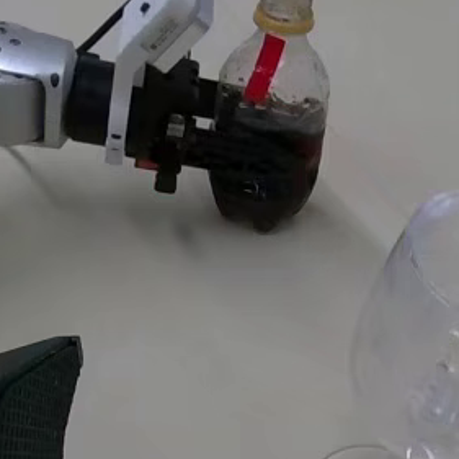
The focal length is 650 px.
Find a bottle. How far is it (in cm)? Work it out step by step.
Position in the image: (275, 89)
Opposite edges: (218, 98), (325, 111)
Apparent span = √((325 - 218)² + (111 - 98)²) = 108 px
True span ≈ 6.4 cm
Distance from the camera = focal length · true span / apparent span = 650 · 6.4 / 108 = 38.5 cm
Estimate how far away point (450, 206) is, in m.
0.20
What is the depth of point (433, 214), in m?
0.20
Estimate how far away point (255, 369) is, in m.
0.34
